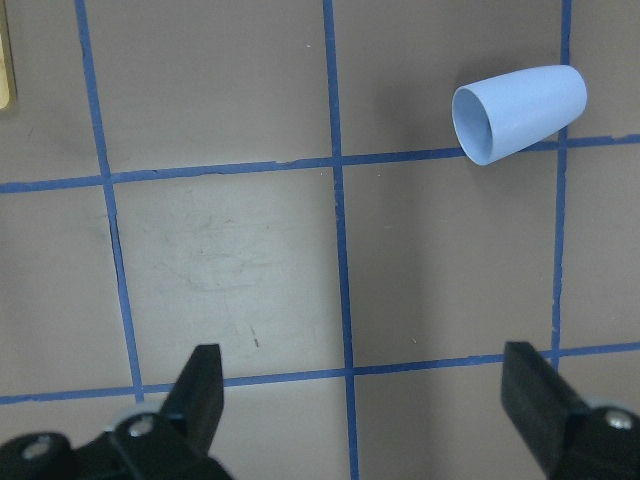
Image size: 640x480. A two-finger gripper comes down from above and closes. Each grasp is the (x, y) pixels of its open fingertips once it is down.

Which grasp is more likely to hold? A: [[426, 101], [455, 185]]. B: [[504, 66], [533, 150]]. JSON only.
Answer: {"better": "B", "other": "misses"}

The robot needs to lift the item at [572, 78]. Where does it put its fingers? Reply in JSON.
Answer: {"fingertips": [[509, 63], [529, 155]]}

